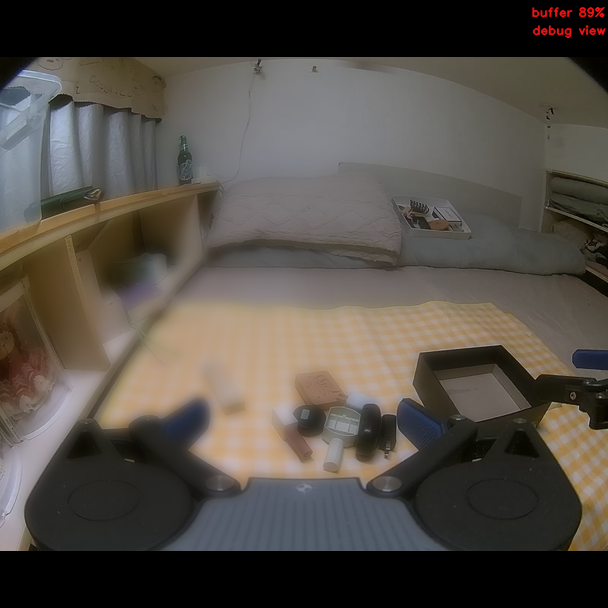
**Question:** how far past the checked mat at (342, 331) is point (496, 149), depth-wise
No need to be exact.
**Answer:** 421 millimeters.

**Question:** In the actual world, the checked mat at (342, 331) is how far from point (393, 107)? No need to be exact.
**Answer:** 1222 millimeters.

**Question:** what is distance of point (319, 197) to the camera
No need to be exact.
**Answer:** 962 millimeters.

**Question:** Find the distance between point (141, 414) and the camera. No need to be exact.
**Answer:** 380 millimeters.

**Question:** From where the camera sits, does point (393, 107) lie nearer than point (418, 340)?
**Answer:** No.

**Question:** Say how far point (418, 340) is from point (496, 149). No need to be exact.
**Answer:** 1445 millimeters.

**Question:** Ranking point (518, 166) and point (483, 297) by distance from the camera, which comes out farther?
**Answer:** Point (518, 166).

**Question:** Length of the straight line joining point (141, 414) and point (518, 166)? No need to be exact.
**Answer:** 2072 millimeters.

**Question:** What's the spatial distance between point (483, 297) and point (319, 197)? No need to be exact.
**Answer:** 691 millimeters.

